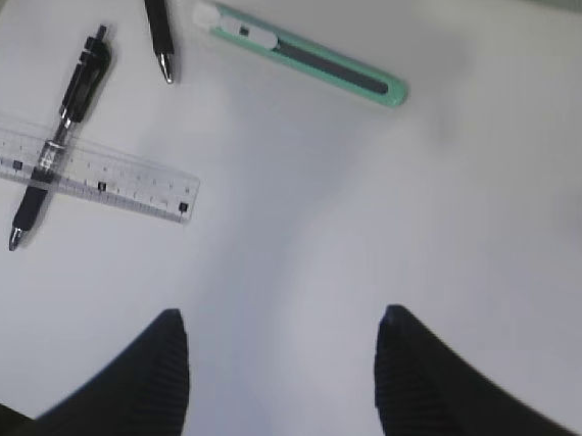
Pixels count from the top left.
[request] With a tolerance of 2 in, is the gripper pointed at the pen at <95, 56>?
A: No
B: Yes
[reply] A
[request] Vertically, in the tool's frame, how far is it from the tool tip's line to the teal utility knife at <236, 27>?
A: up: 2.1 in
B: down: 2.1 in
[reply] A
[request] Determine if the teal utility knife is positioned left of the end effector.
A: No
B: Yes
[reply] B
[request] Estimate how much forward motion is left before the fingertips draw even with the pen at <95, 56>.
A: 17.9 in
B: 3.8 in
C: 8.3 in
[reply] C
